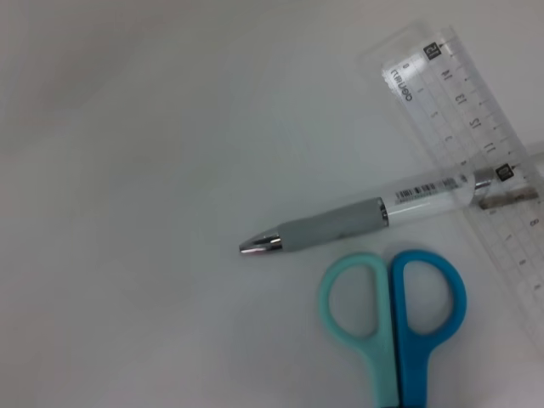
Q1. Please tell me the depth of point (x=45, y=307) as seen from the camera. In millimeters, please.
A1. 200 mm

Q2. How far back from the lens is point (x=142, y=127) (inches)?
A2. 8.1 in

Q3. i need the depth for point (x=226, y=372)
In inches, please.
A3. 7.5 in

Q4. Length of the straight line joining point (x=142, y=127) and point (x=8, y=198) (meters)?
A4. 0.060 m

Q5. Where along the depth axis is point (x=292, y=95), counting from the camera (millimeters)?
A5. 202 mm

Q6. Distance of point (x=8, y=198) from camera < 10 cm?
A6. No

